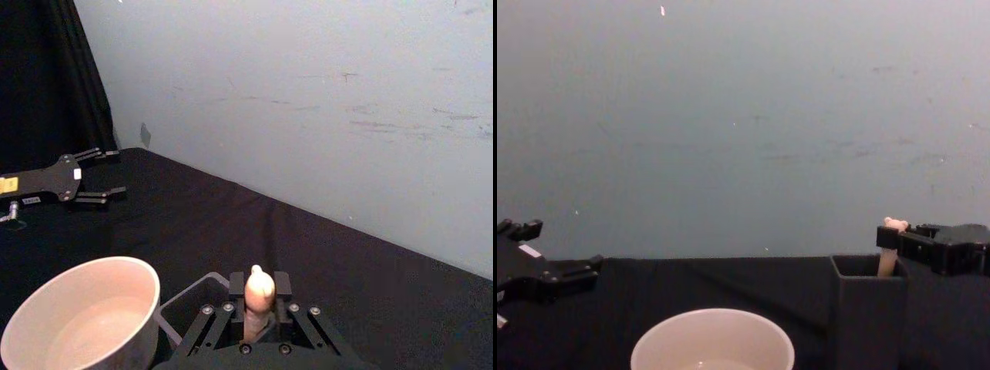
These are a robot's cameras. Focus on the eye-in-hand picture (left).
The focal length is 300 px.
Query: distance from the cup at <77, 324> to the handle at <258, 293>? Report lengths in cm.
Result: 27 cm
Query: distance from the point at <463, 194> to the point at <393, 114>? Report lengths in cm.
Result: 12 cm
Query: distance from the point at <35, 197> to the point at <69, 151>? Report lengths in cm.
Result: 66 cm
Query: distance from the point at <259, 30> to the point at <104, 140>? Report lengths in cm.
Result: 71 cm
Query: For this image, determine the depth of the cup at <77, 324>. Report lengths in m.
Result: 0.31 m
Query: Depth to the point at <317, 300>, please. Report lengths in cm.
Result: 34 cm
